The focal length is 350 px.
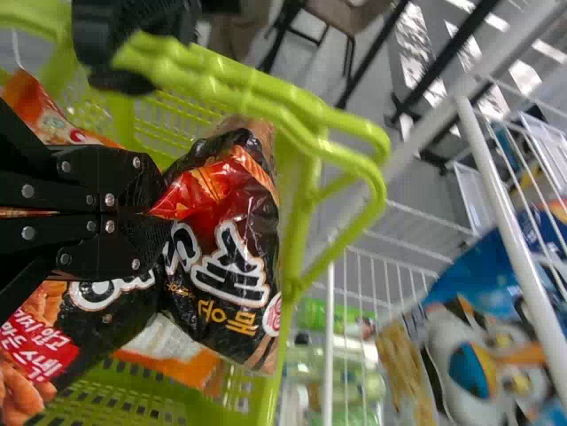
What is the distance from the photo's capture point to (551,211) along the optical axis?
1.147 feet

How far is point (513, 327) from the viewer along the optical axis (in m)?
0.334

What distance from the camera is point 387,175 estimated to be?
1.380 ft

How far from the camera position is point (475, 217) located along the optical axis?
1.771m

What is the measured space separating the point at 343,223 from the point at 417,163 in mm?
1691

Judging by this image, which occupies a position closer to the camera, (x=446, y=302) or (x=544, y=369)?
(x=544, y=369)

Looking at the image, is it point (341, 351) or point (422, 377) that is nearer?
point (422, 377)

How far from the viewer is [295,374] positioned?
62.6 centimetres

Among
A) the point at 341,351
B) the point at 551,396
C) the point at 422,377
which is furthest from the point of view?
the point at 341,351

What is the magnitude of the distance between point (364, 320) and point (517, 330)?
0.403 metres

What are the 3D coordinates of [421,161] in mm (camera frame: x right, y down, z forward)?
(792, -296, 2064)

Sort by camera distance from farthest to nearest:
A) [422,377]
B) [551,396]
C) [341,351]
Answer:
1. [341,351]
2. [422,377]
3. [551,396]

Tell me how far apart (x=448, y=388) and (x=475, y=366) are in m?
0.037

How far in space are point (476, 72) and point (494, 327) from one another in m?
0.246

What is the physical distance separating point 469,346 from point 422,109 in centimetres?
227.2

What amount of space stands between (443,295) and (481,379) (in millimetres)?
99

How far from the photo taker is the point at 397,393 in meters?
0.413

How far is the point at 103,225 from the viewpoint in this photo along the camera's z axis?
12.4 cm

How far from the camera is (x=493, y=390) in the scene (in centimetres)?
32.5

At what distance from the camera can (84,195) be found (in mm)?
117

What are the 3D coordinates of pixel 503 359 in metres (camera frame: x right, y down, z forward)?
(0.205, 0.142, 0.328)

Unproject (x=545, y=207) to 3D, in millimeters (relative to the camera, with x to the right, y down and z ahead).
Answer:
(264, -4, 353)

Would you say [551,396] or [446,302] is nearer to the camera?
[551,396]
